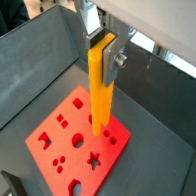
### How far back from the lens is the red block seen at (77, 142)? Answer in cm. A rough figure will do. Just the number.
39

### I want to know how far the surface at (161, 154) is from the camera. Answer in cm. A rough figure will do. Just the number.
37

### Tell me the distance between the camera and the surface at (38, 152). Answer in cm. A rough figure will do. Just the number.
34

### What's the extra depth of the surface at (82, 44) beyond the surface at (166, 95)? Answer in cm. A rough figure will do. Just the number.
17

